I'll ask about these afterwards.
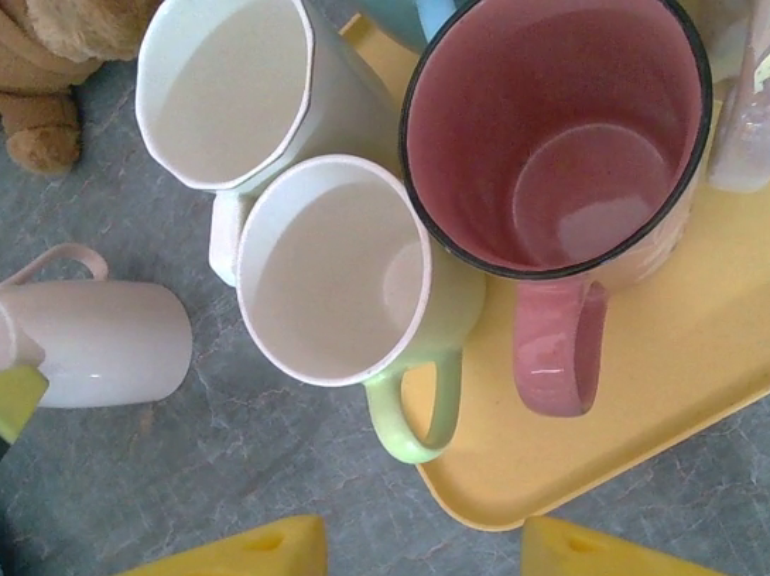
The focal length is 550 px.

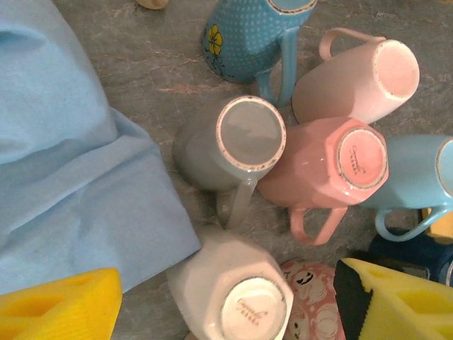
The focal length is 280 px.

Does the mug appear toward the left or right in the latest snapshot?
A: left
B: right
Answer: B
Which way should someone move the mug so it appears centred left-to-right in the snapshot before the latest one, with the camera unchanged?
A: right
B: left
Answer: A
